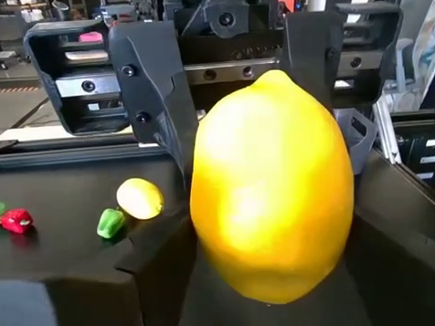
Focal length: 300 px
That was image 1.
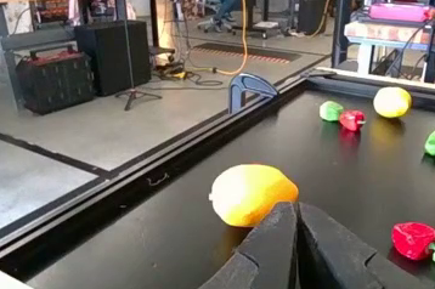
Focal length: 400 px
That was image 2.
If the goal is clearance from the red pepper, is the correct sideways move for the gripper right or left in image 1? right
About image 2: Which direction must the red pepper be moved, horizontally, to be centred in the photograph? left
